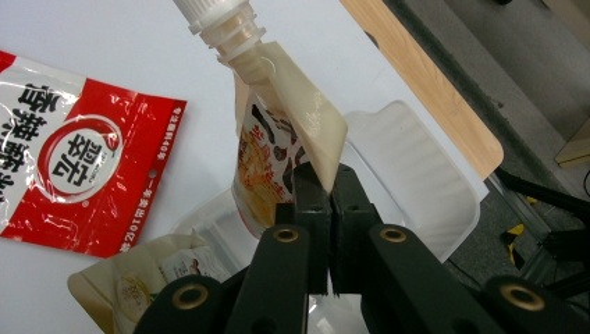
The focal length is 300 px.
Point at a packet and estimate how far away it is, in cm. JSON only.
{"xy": [89, 130], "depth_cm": 27.9}
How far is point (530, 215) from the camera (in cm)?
114.4
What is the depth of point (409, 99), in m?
0.39
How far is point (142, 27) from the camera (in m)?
0.33
